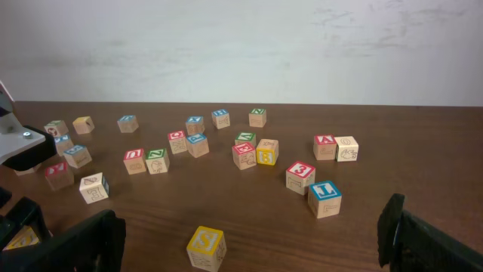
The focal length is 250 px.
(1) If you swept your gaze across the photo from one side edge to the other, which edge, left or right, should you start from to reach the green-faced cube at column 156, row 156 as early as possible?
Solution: left
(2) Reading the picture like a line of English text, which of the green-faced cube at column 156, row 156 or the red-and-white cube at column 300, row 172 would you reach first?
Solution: the green-faced cube
